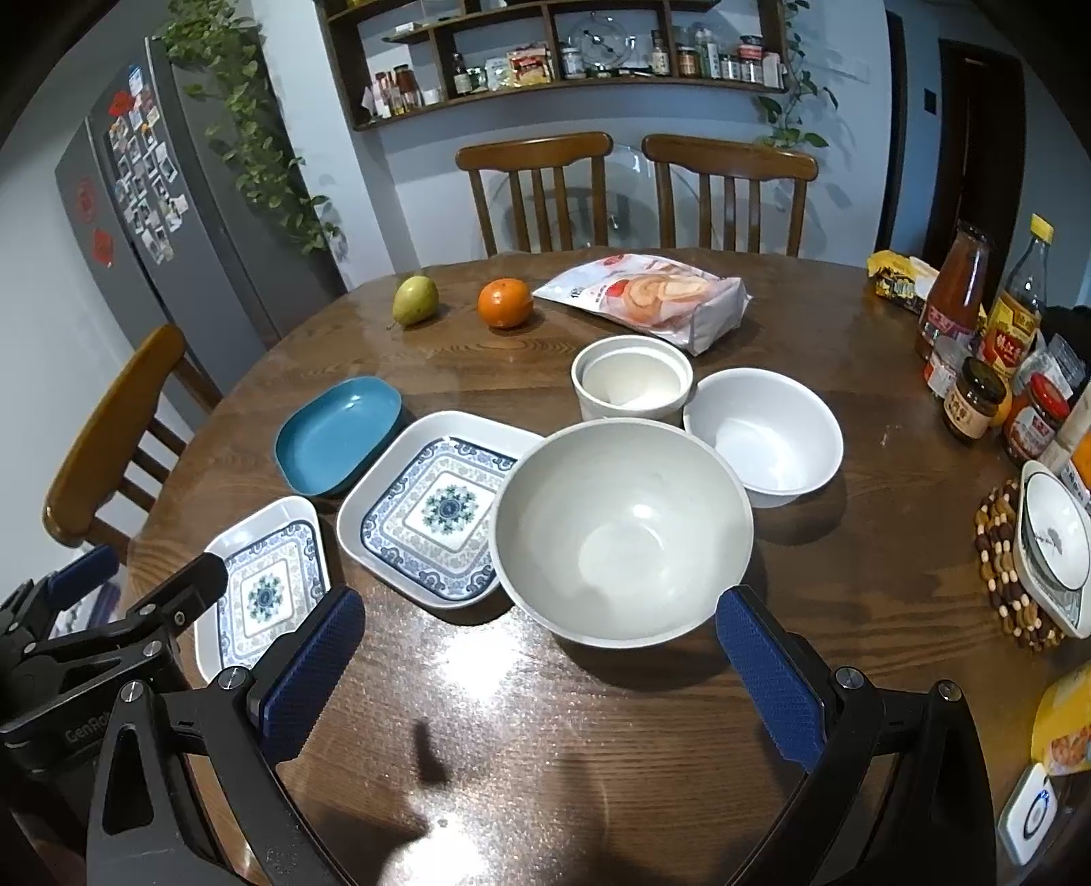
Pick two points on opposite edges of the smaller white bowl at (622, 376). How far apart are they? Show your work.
True size ~ 8.6 cm
Opposite edges: (570, 376), (692, 381)
Size in pixels = sqrt((692 - 570)**2 + (381 - 376)**2) = 122 px
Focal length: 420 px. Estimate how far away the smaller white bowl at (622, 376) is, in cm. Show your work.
Distance = focal length * true size / size in pixels = 420 * 8.6 / 122 = 29.6 cm
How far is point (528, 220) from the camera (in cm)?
113.9
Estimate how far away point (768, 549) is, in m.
0.246
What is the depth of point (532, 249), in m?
1.190
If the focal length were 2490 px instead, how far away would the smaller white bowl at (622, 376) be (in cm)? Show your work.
Distance = focal length * true size / size in pixels = 2490 * 8.6 / 122 = 175.5 cm
